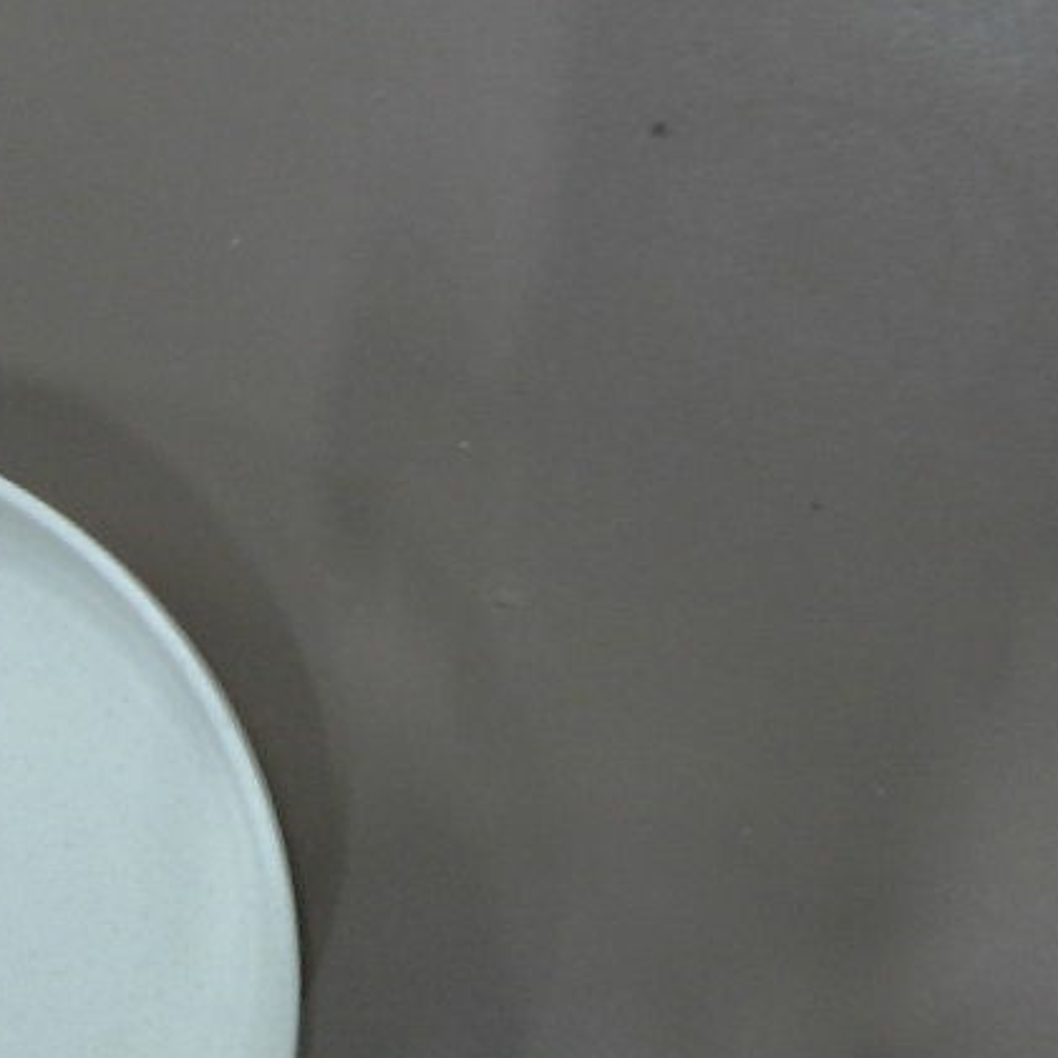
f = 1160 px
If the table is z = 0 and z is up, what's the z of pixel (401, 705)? 0.0 centimetres
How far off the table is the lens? 21.9 centimetres
